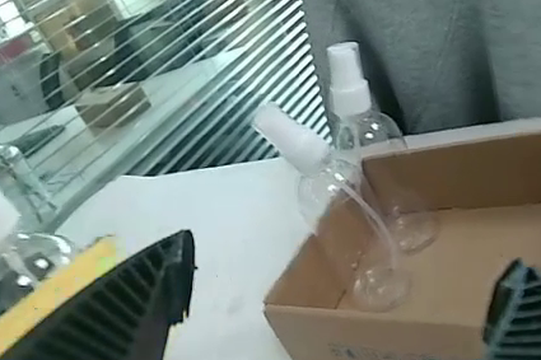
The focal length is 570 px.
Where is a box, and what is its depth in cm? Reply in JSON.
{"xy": [536, 199], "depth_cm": 35.3}
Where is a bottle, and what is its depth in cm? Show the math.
Position in the image: (329, 186)
Edge pixels: (306, 218), (363, 187)
Span in the image = √((363 − 306)² + (218 − 187)²) = 65 px
Actual span ≈ 3.7 cm
Depth = focal length × actual span ÷ span in the image = 570 × 3.7 ÷ 65 = 32.4 cm
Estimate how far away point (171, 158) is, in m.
0.965
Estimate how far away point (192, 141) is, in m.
1.002
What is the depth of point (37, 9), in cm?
83.1
